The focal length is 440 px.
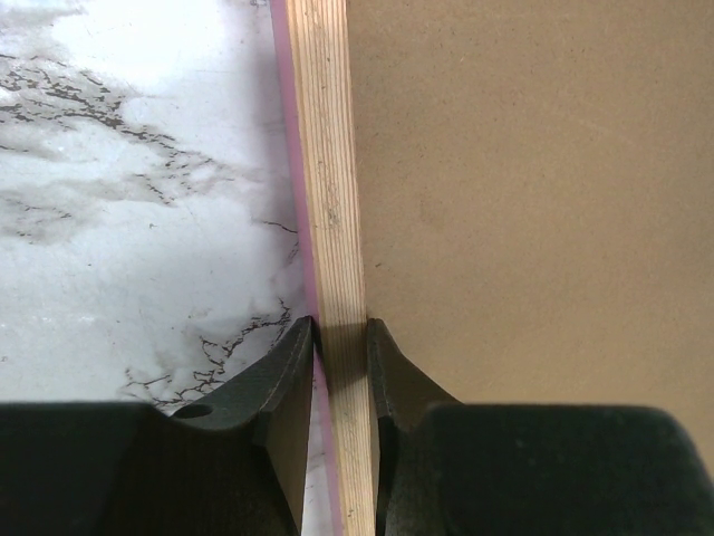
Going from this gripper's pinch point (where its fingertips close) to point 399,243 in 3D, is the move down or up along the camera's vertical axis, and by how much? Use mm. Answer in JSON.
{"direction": "up", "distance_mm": 28}

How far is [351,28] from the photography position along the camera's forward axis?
0.388 ft

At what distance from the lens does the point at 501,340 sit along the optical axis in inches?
6.89

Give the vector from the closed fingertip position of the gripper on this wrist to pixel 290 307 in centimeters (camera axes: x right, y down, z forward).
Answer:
(-1.7, -0.7, 0.1)

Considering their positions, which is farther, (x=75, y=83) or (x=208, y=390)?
(x=208, y=390)

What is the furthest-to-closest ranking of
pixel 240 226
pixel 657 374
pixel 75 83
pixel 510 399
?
pixel 657 374, pixel 510 399, pixel 240 226, pixel 75 83

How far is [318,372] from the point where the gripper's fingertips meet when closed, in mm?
17

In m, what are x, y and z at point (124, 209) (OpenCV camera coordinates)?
(-0.067, -0.018, 0.123)

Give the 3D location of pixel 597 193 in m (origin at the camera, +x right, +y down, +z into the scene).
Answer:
(0.090, -0.030, 0.166)

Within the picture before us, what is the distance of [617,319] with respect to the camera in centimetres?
19.4

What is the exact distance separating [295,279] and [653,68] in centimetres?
14.9

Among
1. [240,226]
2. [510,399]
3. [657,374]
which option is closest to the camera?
[240,226]

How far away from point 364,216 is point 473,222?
0.041 meters

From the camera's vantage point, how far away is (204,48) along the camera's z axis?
11.7cm

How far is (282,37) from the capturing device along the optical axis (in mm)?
112

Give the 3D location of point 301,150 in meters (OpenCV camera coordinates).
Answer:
(-0.016, -0.032, 0.115)

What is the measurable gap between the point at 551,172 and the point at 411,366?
98 mm

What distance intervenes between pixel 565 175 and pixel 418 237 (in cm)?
6.1

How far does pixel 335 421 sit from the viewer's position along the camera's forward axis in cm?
14.9

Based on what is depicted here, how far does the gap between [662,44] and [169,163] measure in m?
0.172

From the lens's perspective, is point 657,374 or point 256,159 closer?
point 256,159

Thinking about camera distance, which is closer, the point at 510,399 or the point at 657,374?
the point at 510,399

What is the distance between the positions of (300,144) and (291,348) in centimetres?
5.4

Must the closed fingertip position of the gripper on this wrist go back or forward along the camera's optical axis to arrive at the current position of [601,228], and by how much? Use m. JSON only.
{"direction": "forward", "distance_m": 0.023}

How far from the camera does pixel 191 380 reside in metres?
0.147

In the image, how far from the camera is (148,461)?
1.52 inches

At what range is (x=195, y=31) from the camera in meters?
0.115
